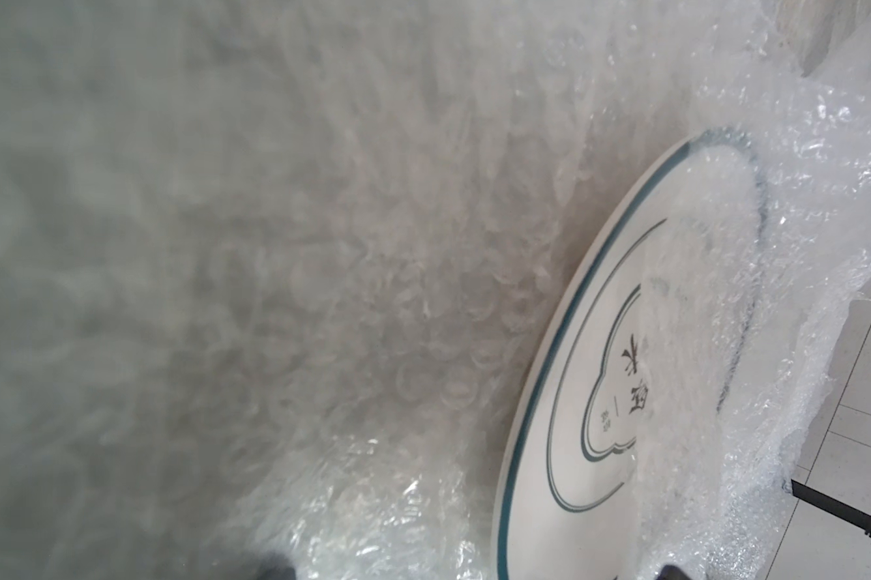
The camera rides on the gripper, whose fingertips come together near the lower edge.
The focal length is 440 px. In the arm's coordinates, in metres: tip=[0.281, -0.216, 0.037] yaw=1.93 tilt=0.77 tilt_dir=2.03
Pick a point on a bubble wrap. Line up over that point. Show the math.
Bubble wrap: at (253, 165)
Spot straight below the gripper: (424, 514)
Error right in the image ≈ -0.024 m
Error up in the image ≈ 0.078 m
Image right, in the arm's axes = (cos(yaw), sin(yaw)) = (cos(1.93), sin(1.93)) = (-0.352, 0.936)
Image up, in the arm's axes = (-sin(yaw), cos(yaw)) = (-0.936, -0.352)
Move = error right × image right + error up × image up = -0.024 × (-0.352, 0.936) + 0.078 × (-0.936, -0.352) = (-0.065, -0.050) m
New position = tip + move = (0.281, -0.216) + (-0.065, -0.050) = (0.216, -0.266) m
Length of the move = √((-0.065)² + (-0.050)²) = 0.082 m
Lined up already (within 0.02 m)? 0.082 ≥ 0.02, so no
